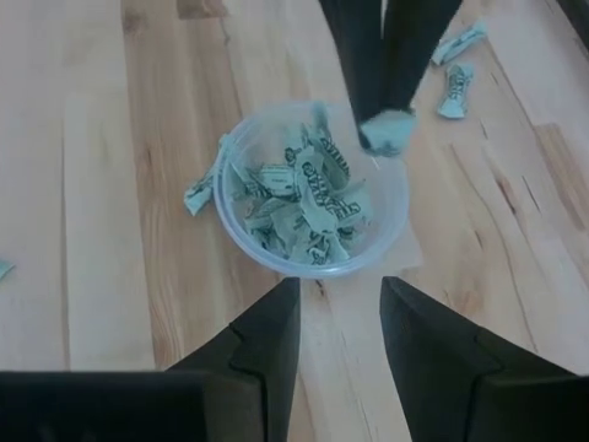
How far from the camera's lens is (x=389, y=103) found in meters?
0.143

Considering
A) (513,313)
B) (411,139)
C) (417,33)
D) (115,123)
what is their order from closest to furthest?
(417,33) < (513,313) < (115,123) < (411,139)

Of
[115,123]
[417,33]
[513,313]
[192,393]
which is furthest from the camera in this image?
[115,123]

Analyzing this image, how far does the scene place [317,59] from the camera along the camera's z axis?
12.55 inches

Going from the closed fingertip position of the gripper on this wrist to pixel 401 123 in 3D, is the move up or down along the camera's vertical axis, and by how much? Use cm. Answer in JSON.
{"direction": "up", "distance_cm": 5.5}

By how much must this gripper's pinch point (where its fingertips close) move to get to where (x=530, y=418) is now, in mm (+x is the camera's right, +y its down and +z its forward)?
(15, 5, -62)

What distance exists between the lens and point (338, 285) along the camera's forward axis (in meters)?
0.250

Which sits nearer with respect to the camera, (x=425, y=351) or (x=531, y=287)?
(x=425, y=351)

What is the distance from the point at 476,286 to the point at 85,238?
0.251 meters

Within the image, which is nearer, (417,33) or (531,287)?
(417,33)

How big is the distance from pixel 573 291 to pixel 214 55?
311 mm

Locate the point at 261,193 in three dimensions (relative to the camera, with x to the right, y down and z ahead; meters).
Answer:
(-0.018, -0.015, 0.224)

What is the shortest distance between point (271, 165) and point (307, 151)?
0.021 meters

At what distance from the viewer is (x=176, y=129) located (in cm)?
28.1

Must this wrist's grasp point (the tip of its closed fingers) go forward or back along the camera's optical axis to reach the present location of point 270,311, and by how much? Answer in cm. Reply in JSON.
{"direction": "back", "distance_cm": 2.6}

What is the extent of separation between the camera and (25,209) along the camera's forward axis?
0.814 ft

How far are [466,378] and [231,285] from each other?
0.638 ft

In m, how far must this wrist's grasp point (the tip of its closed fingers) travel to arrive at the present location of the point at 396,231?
0.110

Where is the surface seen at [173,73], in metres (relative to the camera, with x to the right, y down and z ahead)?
(-0.090, -0.110, 0.299)

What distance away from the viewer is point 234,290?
24.2cm

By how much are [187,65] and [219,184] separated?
0.465 feet

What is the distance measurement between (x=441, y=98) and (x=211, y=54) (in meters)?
0.185

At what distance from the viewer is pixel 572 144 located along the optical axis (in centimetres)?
31.4

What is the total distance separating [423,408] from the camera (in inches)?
3.04

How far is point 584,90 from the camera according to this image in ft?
1.110

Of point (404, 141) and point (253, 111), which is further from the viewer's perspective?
point (253, 111)

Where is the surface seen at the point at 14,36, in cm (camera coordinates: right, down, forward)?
(-20.7, -13.6, 29.7)
